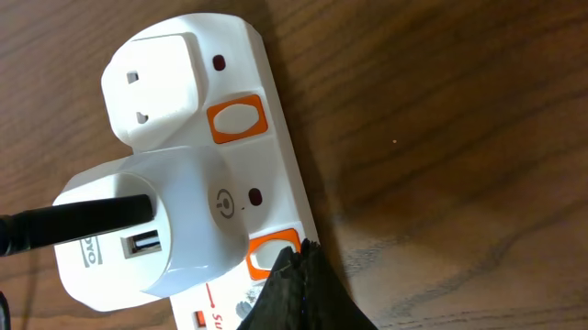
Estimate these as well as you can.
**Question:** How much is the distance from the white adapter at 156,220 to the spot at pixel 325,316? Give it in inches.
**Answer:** 2.1 inches

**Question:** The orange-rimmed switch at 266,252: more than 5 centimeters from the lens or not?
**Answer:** yes

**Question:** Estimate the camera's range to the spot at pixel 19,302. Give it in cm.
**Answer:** 19.9 centimeters

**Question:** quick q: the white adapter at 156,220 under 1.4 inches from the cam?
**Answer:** no

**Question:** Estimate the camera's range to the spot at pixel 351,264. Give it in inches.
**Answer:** 5.0 inches

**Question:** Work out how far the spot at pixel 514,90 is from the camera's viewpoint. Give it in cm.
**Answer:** 10.6 centimeters

